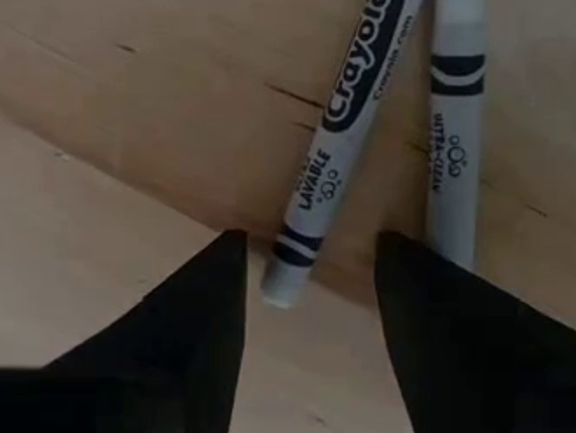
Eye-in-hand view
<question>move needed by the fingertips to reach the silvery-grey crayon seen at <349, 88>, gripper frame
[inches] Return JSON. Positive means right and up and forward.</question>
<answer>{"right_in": 0.1, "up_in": 1.4, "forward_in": -0.2}</answer>
